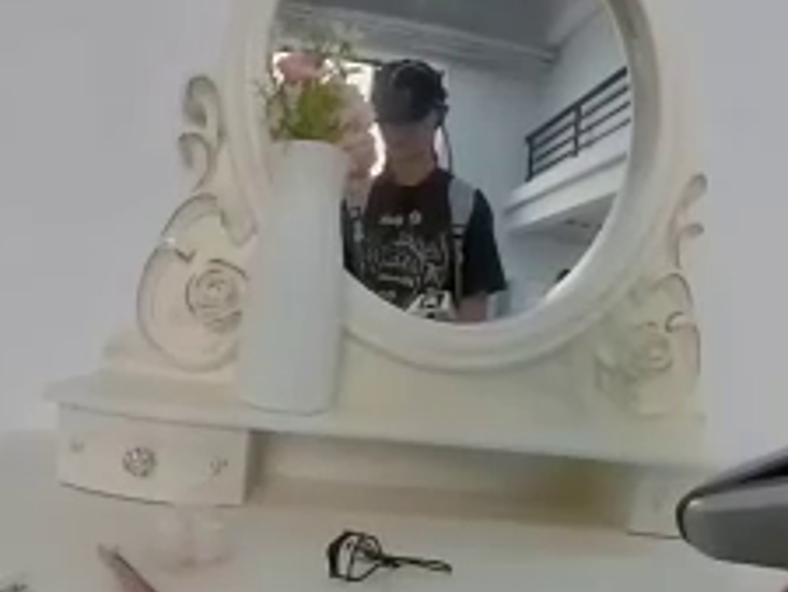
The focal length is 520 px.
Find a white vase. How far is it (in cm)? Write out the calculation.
Location: (288, 281)
Edges: (282, 410), (313, 146)
Apparent size = √((313 − 282)² + (410 − 146)²) = 266 px
True size ≈ 23.2 cm
Depth = focal length × true size ÷ apparent size = 520 × 23.2 ÷ 266 = 45.4 cm
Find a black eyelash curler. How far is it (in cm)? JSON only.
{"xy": [379, 558], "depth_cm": 36.6}
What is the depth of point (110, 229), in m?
0.53
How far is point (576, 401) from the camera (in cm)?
58.6
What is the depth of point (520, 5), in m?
0.57
